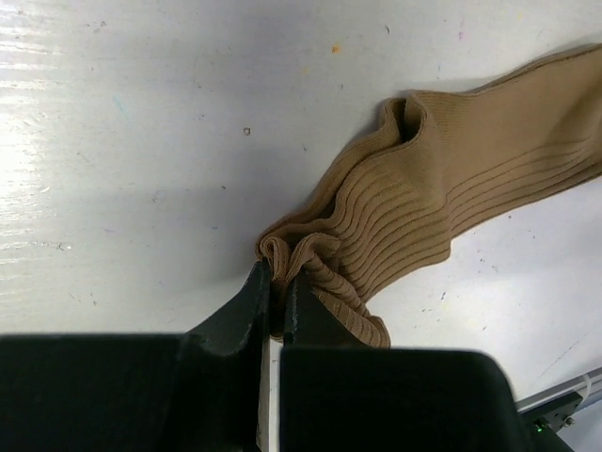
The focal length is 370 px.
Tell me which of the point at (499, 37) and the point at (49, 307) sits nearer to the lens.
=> point at (49, 307)
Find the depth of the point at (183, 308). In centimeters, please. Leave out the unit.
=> 16.0
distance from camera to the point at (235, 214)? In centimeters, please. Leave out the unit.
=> 14.8
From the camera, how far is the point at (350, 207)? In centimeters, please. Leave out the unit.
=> 15.7
